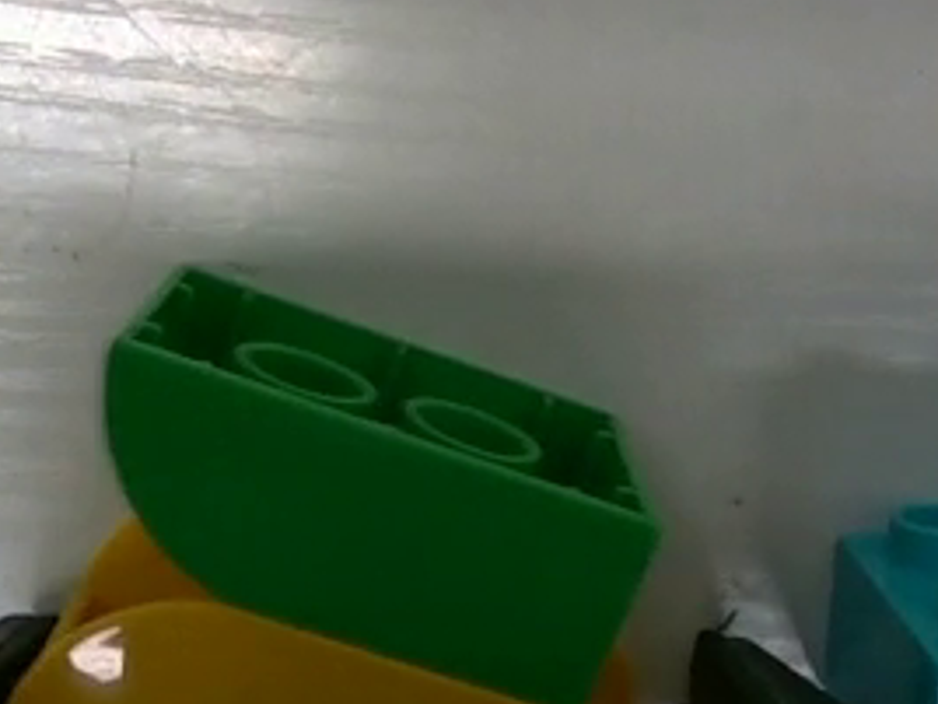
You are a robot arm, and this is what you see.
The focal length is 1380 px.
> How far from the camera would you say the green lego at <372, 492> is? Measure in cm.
About 11.5 centimeters
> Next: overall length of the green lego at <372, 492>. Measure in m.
About 0.048 meters
